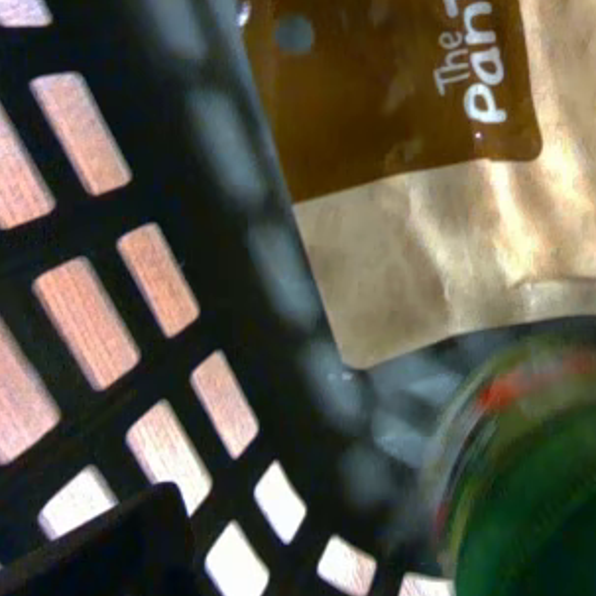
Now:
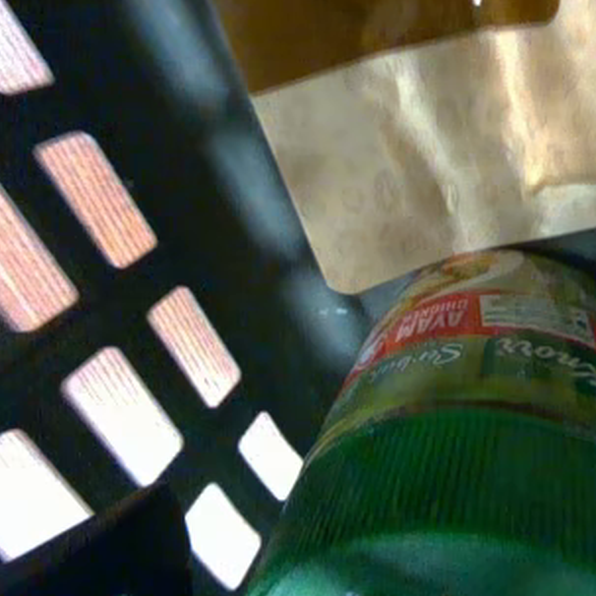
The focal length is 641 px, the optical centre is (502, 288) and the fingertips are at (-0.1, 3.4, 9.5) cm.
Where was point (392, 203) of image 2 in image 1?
[399, 293]
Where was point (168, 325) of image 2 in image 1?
[203, 384]
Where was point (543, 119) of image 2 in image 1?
[526, 231]
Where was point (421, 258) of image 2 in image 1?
[422, 338]
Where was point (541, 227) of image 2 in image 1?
[522, 314]
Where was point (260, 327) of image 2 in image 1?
[277, 389]
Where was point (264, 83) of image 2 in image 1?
[303, 195]
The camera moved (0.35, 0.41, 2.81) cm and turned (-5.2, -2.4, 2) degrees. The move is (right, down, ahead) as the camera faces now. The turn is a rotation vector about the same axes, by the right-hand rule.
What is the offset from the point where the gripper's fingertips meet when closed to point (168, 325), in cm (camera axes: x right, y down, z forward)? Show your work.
Match in image 1: (203, 384)
Lens distortion: small
Corrected for the turn = (203, 384) rotated by (5.2, 2.4, -2) degrees = (240, 334)
Disparity in x = 240 - 168 = 72 px
Pixels from centre = 240 - 502 = -262 px
Depth = (focal length × move right - pixels from centre × move ahead) / disparity = (641 × 0.35 - (-262) × 2.81) / 72 = (224.35 - (-736.22)) / 72 = 960.57 / 72 = 13.3 cm
Right of the camera = (x - centre x) × depth / focal length = (168 - 502) × 13.3 / 641 = -6.9 cm
Down from the camera = (y - centre y) × depth / focal length = (325 - 288) × 13.3 / 641 = 0.8 cm
Offset = (right, down, depth) - fingertips = (-6.9, 0.8, 13.3) - (-0.1, 3.4, 9.5) = (-6.8, -2.6, 3.8) cm
Between the fingers? no
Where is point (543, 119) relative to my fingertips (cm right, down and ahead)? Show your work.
Match in image 1: (526, 231)
Lens distortion: small
Corrected for the turn = (526, 231) rotated by (5.2, 2.4, -2) degrees = (550, 170)
Disparity in y = 170 - 119 = 51 px
Pixels from centre = 170 - 288 = -118 px
Depth = (focal length × move down - pixels from centre × move ahead) / disparity = (641 × 0.41 - (-118) × 2.81) / 51 = (262.81 - (-331.58)) / 51 = 594.39 / 51 = 11.7 cm
Right of the camera = (x - centre x) × depth / focal length = (543 - 502) × 11.7 / 641 = 0.7 cm
Down from the camera = (y - centre y) × depth / focal length = (119 - 288) × 11.7 / 641 = -3.1 cm
Offset = (right, down, depth) - fingertips = (0.7, -3.1, 11.7) - (-0.1, 3.4, 9.5) = (0.8, -6.5, 2.2) cm
Between the fingers? no
